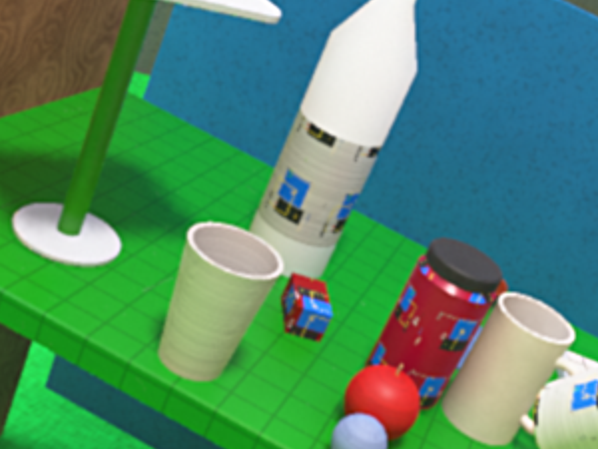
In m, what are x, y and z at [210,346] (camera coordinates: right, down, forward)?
(-0.067, 0.094, 0.746)

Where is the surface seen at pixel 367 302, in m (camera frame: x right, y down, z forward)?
(0.072, 0.081, 0.999)

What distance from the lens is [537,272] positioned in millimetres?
1316

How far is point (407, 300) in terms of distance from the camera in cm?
82.1

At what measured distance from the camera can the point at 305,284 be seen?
0.910m

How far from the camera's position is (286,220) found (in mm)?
958

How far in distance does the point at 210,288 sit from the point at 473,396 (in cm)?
26.8

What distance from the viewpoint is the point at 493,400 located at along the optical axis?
829mm

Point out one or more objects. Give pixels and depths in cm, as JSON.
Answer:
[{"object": "box", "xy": [305, 308], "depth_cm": 87.1}, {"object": "bottle", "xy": [339, 128], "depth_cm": 91.4}, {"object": "mug", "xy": [507, 370], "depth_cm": 81.7}]

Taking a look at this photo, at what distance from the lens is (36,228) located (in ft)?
2.821

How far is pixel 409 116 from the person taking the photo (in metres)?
1.313

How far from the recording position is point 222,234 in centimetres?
77.5
